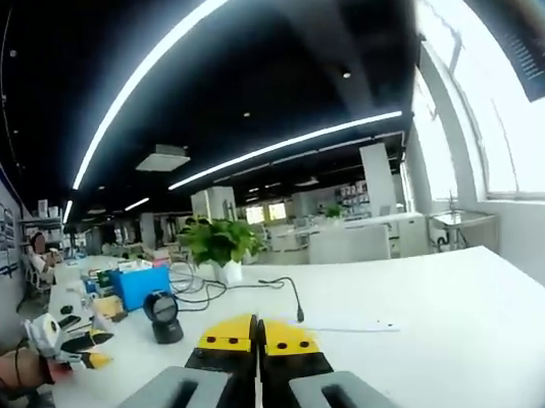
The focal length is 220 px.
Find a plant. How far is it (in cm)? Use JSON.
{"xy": [221, 241], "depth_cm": 92.8}
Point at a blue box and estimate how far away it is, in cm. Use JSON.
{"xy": [134, 287], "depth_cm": 67.1}
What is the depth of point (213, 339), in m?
0.077
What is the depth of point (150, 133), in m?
3.075
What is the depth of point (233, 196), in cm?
522.9
